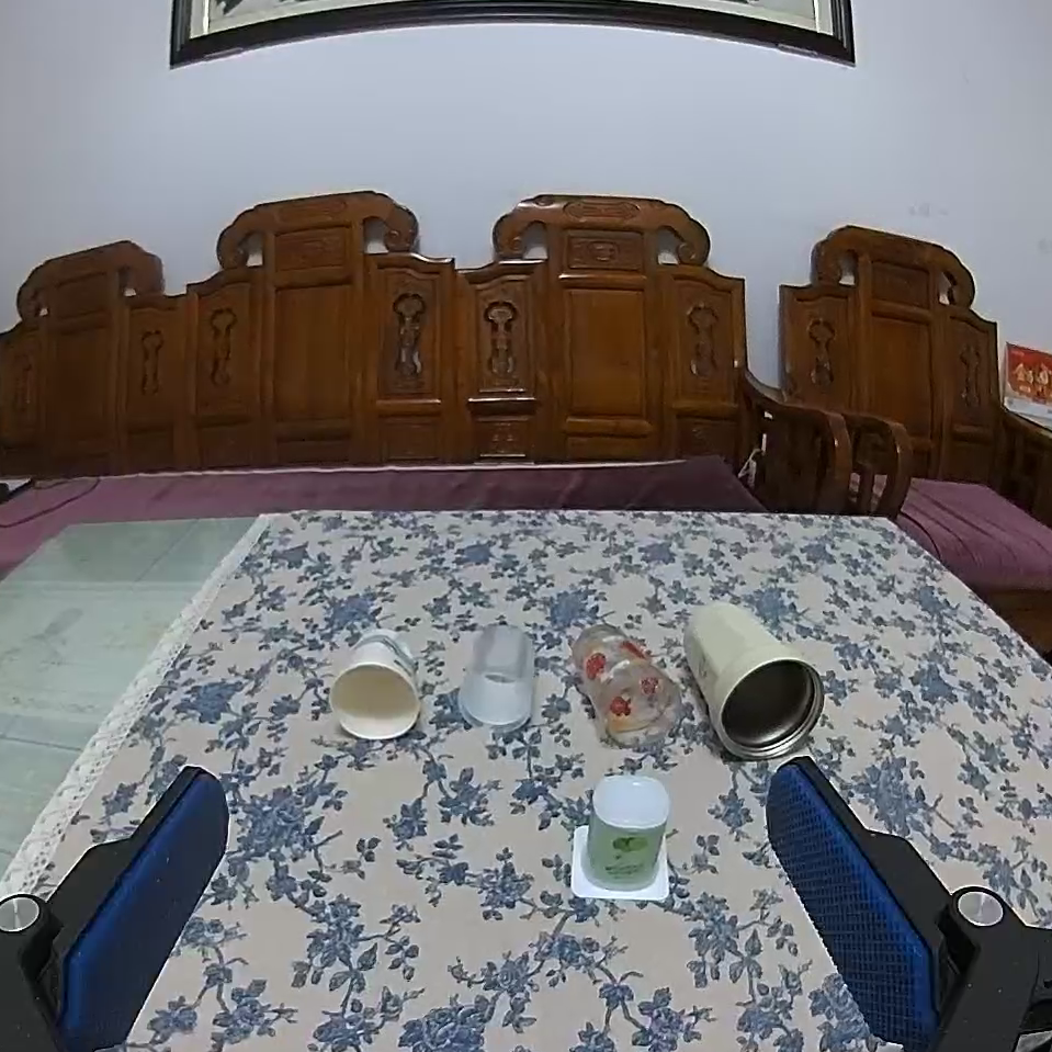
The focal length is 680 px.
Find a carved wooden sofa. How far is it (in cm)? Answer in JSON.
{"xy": [392, 361], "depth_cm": 155.2}
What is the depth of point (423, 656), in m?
0.641
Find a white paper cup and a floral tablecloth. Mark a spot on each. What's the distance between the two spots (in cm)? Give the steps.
White paper cup: pixel (375, 687), depth: about 51.8 cm
Floral tablecloth: pixel (501, 986), depth: about 33.0 cm
Difference in the image plane: about 17.5 cm
Depth difference = 51.8 - 33.0 = 18.8 cm
Distance = sqrt(difference in the image plane^2 + depth difference^2) = sqrt(17.5^2 + 18.8^2) = 25.7 cm
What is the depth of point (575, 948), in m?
0.350
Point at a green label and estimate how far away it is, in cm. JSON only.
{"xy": [628, 845], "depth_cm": 37.2}
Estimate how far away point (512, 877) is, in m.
0.407
